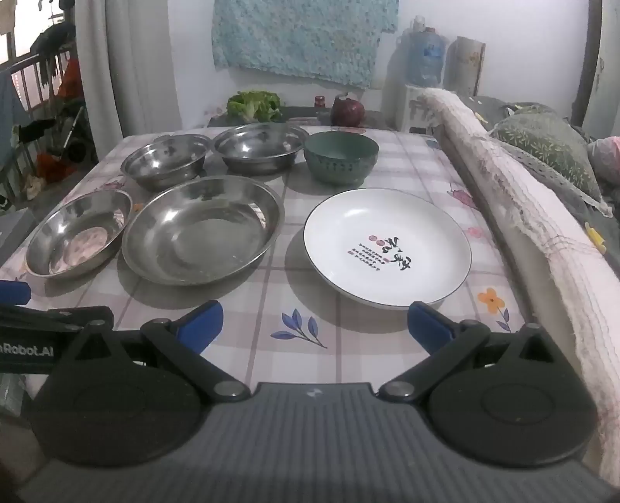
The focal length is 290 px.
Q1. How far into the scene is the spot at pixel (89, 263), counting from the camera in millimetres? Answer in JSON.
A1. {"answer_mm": 266}

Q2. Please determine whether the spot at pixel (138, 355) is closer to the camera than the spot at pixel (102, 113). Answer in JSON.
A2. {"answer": true}

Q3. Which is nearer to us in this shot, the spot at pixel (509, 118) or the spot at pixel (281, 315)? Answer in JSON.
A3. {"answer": "spot at pixel (281, 315)"}

